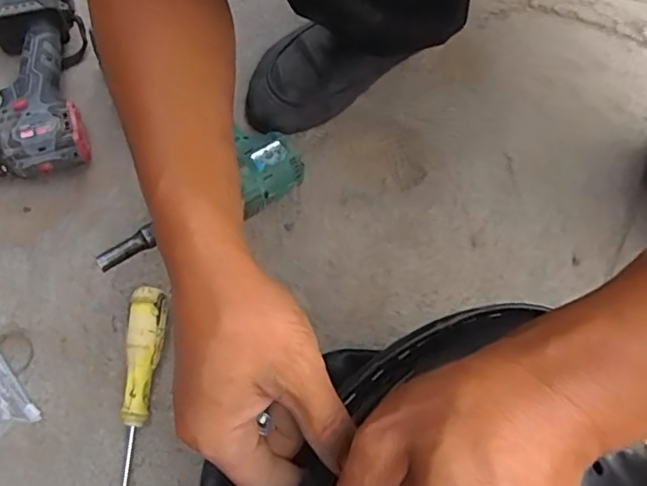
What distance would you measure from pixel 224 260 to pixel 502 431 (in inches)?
5.27

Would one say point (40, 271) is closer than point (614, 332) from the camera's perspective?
No

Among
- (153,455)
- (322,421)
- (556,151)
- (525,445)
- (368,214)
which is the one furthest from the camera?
(556,151)

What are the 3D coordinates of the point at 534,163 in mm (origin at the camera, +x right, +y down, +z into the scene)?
(202, -82, 613)

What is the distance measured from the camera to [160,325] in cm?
45.2

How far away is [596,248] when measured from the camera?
58.3 cm

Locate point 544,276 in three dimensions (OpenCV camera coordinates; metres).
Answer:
(0.190, 0.029, 0.560)

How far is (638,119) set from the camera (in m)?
0.646

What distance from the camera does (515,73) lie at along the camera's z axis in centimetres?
65.6

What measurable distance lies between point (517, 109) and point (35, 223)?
510 mm

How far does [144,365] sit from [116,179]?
18.5cm

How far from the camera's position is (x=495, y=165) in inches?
23.73

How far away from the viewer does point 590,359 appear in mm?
235

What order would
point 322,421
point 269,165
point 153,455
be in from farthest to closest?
point 269,165, point 153,455, point 322,421

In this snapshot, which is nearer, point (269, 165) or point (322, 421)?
point (322, 421)

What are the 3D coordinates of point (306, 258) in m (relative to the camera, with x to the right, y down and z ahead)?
(-0.019, 0.014, 0.525)

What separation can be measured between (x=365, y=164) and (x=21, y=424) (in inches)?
15.53

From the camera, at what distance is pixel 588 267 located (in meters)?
0.571

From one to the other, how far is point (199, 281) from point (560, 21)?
0.588m

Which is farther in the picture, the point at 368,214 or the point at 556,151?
the point at 556,151

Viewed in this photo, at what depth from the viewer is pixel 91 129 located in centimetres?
52.4

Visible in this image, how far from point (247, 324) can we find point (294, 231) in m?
0.278

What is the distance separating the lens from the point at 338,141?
572mm
